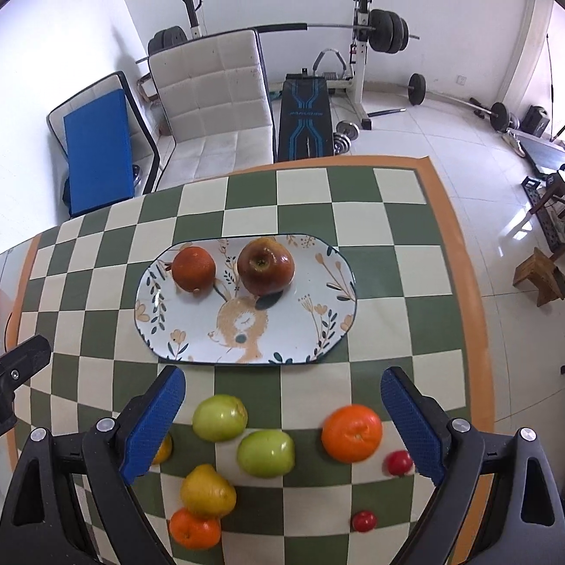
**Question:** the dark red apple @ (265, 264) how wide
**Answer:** ~2.3 in

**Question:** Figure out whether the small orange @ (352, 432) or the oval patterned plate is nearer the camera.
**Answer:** the small orange

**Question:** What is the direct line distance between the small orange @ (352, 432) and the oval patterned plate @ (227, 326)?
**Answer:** ~7.3 in

